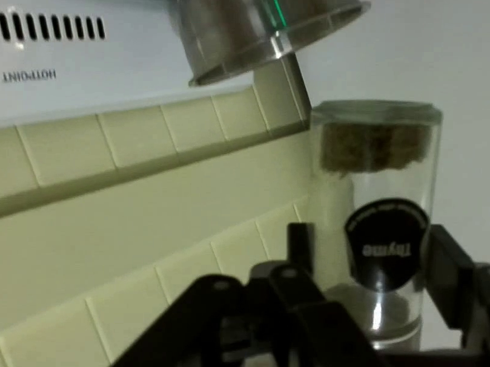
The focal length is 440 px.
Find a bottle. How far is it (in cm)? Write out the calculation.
Position in the image: (374, 136)
Opposite edges: (309, 217), (427, 228)
Size in the image = √((427 - 309)² + (228 - 217)²) = 119 px
Physical size ≈ 3.9 cm
Distance = focal length · physical size / size in the image = 440 · 3.9 / 119 = 14.4 cm
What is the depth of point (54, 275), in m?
0.416
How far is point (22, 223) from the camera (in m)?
0.407
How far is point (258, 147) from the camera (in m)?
0.623
